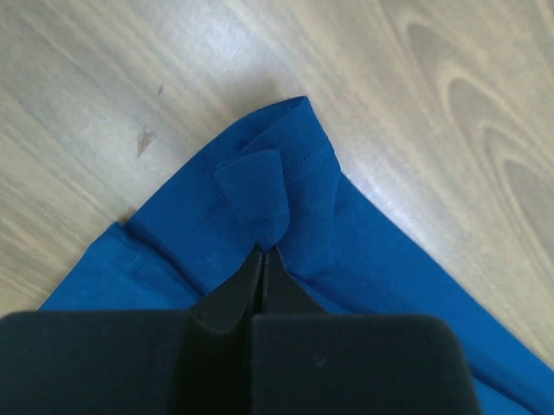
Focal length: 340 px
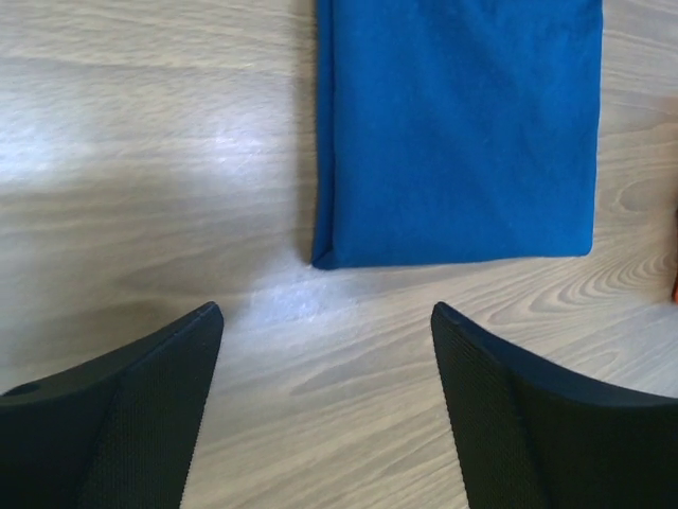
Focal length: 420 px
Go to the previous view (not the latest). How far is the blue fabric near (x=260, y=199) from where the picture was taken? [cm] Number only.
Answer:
16
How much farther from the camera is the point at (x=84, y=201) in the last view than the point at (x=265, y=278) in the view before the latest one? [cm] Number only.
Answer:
4
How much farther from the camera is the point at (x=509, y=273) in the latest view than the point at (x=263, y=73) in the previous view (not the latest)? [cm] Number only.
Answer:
12
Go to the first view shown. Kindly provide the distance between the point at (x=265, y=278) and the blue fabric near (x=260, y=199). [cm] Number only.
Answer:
6
